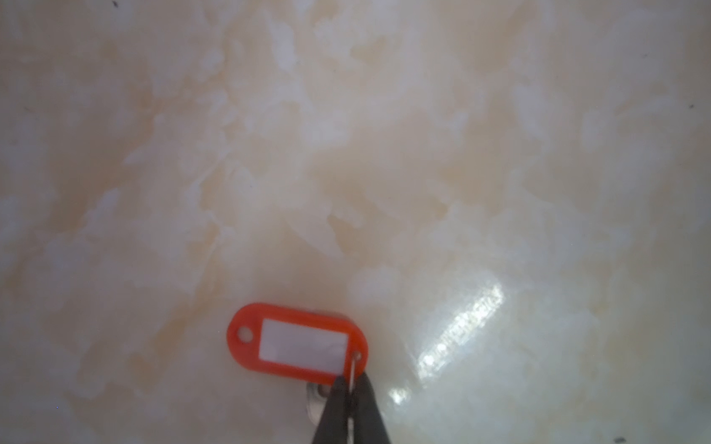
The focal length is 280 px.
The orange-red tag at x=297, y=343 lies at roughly 0.096 m from the camera.
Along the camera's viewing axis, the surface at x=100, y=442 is 0.099 m out.
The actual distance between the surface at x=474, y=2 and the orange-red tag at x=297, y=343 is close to 0.120 m.
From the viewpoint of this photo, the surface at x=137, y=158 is 0.092 m away.
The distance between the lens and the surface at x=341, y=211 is 0.096 m.
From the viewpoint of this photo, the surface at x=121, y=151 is 0.092 m away.
